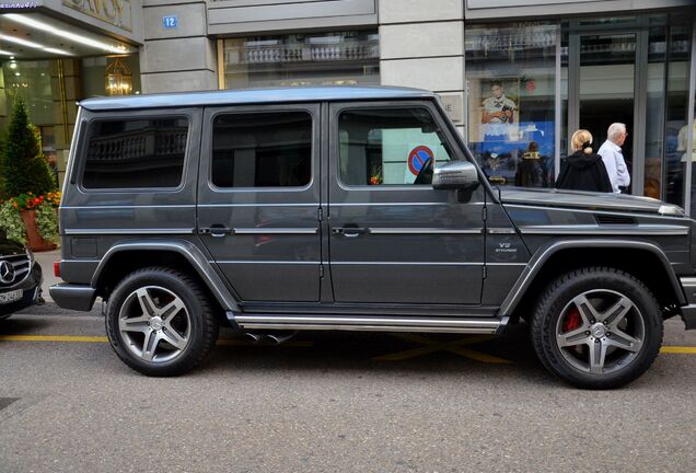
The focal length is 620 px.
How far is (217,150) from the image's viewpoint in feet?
15.6

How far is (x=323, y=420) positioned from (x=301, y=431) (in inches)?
8.2

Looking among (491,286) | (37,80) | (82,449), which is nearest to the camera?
(82,449)

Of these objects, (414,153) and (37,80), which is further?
(37,80)

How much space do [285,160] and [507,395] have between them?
2.34 meters

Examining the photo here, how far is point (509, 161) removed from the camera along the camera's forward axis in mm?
11156

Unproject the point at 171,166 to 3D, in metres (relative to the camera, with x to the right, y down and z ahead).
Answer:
(-1.36, -0.54, 4.81)

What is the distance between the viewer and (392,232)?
4477 mm

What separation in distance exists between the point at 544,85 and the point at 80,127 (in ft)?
27.8

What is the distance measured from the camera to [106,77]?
1327 cm

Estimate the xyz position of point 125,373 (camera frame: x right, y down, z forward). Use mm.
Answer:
(-1799, 1110, 5035)

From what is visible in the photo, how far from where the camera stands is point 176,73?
1137 centimetres

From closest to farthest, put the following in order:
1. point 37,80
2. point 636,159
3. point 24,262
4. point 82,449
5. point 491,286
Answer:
1. point 82,449
2. point 491,286
3. point 24,262
4. point 636,159
5. point 37,80

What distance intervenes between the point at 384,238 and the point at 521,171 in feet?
23.8

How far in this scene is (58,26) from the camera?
984 cm

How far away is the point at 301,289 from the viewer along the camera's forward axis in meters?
4.66

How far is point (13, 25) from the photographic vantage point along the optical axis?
9.72 m

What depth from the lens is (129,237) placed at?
4.82 metres

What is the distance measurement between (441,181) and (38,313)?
5.45 meters

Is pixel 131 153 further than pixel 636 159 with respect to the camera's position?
No

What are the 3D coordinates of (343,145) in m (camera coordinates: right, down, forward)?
(-0.04, -0.67, 4.60)

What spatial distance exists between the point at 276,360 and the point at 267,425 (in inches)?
53.7
